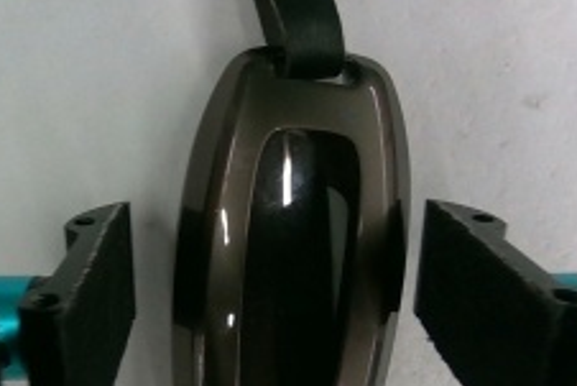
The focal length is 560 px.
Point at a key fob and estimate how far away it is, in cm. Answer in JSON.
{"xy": [287, 287], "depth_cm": 9.8}
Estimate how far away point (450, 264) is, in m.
0.086
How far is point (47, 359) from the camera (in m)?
0.064
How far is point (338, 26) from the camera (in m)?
0.096
